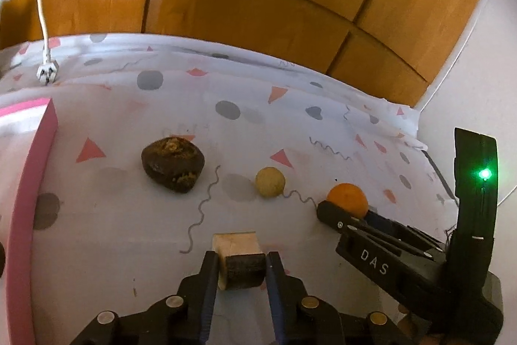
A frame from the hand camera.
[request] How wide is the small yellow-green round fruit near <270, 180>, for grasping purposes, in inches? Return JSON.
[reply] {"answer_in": 0.9}
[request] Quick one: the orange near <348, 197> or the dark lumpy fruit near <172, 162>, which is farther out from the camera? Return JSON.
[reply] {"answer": "orange"}
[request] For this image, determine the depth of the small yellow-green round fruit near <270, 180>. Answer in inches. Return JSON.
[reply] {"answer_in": 6.9}
